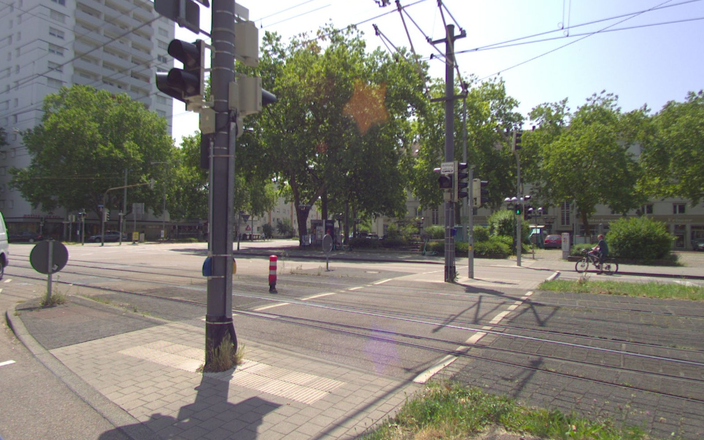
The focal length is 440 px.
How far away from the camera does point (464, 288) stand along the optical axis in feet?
38.4

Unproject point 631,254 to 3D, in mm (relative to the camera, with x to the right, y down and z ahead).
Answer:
(14983, 1779, 24660)

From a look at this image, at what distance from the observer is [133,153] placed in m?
55.5

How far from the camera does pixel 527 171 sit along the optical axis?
55.8 meters

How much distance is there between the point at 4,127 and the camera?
70549 mm

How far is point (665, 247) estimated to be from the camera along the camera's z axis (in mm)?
24668

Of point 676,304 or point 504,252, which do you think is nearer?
point 676,304

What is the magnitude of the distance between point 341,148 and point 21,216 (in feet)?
199

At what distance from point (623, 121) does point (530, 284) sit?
148 feet

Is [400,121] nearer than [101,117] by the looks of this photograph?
Yes

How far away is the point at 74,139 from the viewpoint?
51754mm

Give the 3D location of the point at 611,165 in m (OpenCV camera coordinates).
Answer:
(26.71, -5.49, 46.84)

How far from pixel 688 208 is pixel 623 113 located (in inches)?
1046

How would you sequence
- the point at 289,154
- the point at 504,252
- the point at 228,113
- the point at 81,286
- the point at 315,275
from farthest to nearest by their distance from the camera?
the point at 289,154 > the point at 504,252 > the point at 315,275 > the point at 81,286 > the point at 228,113

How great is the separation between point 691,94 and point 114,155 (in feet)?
215

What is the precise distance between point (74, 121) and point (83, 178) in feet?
47.9

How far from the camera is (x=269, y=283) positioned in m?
12.3

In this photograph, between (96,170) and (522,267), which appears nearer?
(522,267)

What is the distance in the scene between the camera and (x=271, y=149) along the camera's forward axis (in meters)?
33.4

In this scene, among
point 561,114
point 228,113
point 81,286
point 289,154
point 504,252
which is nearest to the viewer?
point 228,113

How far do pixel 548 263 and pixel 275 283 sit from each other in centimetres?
1812

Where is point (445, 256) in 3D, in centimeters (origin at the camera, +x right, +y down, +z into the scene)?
(606, 234, 2918)

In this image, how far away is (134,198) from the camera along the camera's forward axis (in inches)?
2242
